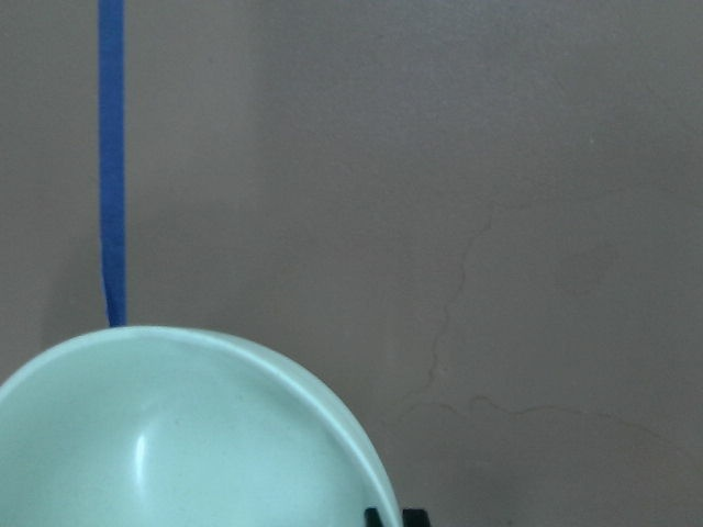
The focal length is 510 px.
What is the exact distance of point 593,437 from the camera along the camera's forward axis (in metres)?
0.17

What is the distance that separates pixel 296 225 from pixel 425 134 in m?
0.06

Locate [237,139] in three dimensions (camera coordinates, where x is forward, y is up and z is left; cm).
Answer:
(18.5, 4.4, 4.1)

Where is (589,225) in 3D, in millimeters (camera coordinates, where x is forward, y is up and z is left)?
(172, 12, -81)

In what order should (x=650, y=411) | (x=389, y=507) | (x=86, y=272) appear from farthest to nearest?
(x=86, y=272), (x=650, y=411), (x=389, y=507)

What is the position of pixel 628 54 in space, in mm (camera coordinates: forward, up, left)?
(167, 69, -92)

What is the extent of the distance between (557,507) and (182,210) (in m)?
0.17

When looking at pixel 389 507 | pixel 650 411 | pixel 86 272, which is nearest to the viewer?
pixel 389 507

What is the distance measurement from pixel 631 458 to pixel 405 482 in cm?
7.8

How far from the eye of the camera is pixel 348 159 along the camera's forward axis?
180 millimetres

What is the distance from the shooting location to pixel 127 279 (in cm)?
19.3

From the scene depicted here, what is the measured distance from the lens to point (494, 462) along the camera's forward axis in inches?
7.09

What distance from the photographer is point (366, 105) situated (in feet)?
0.58

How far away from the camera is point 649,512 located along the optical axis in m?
0.17

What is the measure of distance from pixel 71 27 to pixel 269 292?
0.12 meters

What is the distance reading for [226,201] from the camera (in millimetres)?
187

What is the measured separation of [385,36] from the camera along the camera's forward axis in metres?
0.18

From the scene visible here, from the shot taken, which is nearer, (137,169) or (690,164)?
(690,164)

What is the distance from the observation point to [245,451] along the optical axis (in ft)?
0.59

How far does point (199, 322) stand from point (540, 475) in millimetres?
135

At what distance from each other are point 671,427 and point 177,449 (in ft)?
0.57

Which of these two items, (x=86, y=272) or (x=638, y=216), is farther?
(x=86, y=272)

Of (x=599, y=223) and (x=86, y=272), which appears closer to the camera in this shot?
(x=599, y=223)
